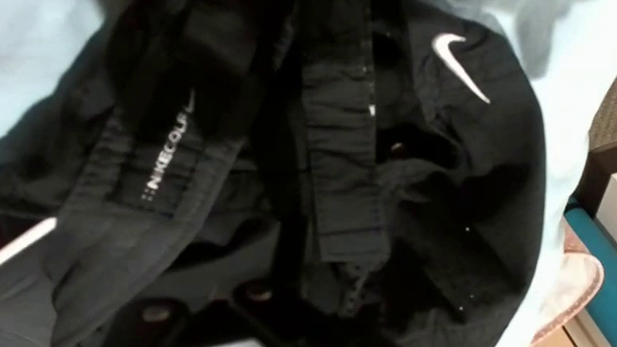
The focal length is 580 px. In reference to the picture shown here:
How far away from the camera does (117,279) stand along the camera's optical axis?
0.600 ft

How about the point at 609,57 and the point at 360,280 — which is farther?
the point at 609,57

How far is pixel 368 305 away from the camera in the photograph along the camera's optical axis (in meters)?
0.181

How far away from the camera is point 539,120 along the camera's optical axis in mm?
187

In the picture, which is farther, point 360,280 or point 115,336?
point 360,280

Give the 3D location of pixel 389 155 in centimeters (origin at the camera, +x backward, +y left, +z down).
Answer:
(-19.2, -2.7, -0.6)

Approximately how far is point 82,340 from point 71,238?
7.0 centimetres

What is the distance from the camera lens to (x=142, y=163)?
163 mm

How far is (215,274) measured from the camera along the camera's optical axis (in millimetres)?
185

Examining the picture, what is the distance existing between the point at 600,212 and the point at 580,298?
1.601 feet

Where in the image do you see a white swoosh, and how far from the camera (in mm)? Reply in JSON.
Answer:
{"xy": [456, 68], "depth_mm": 183}

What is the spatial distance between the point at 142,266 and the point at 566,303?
3.978ft

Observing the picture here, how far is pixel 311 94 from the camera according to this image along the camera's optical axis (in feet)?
0.541

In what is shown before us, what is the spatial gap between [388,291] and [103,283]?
0.289ft

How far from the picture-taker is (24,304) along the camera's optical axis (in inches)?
8.86

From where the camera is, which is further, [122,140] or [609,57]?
[609,57]

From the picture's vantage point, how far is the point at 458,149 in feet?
0.645

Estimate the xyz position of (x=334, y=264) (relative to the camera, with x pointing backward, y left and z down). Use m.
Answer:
(-0.179, -0.008, 0.028)
